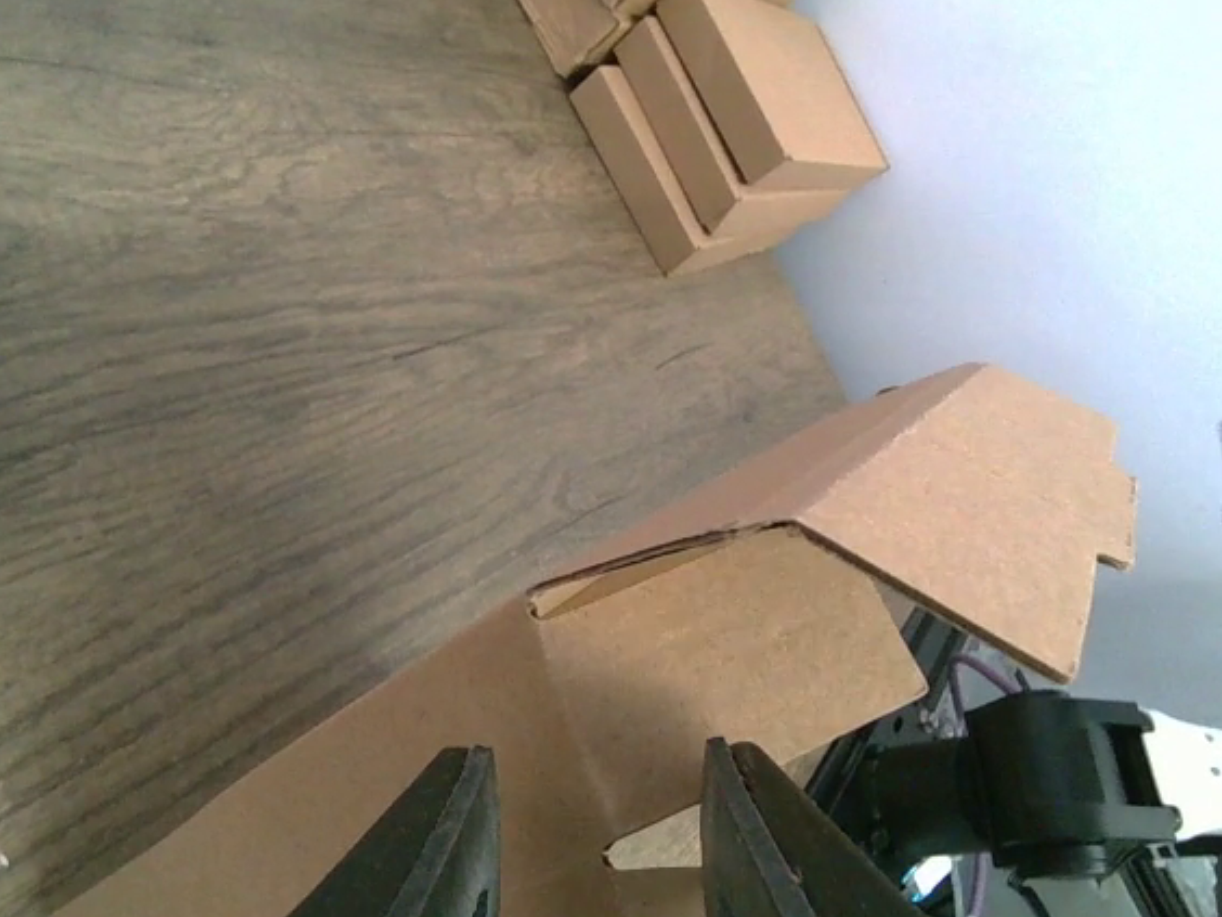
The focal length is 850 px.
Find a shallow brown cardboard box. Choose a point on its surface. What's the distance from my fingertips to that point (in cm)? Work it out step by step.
Where the fingertips would meet: at (601, 793), depth: about 9.5 cm
Shallow brown cardboard box: at (681, 243), depth: about 55.0 cm
Forward = object depth - fingertip depth = 55.0 - 9.5 = 45.5 cm
Right of the fingertips: about 5.5 cm
Down from the fingertips: about -19.0 cm
Total distance = sqrt(forward^2 + right^2 + down^2) = sqrt(45.5^2 + 5.5^2 + (-19.0)^2) = 49.6 cm
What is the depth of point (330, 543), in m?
0.320
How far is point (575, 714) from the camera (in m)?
0.116
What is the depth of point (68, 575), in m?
0.253
